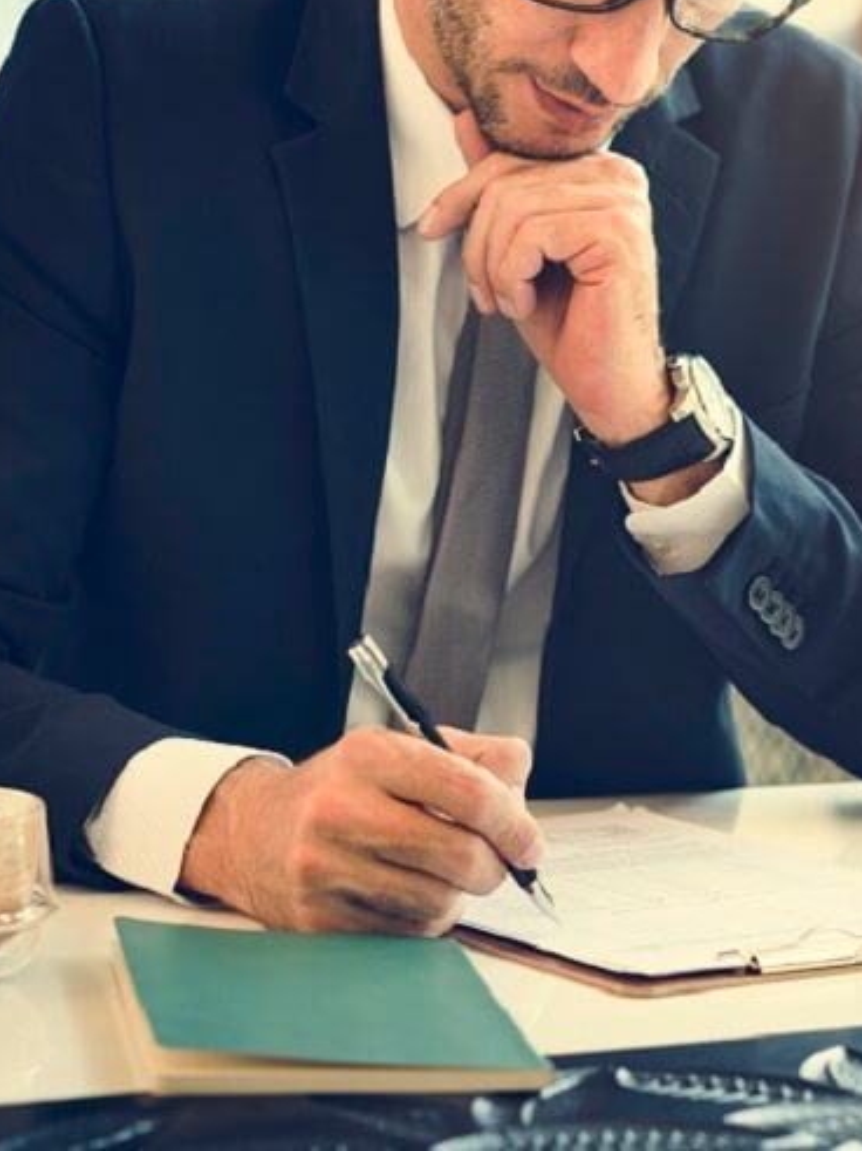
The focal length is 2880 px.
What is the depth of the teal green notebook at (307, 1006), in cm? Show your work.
Endpoints: (124, 1009), (506, 1009)
Actual span ≈ 15.9 cm
Span in pixels = 506 − 124 = 382 px
Distance from the camera = focal length × actual span / span in pixels = 2880 × 15.9 / 382 = 119.9 cm
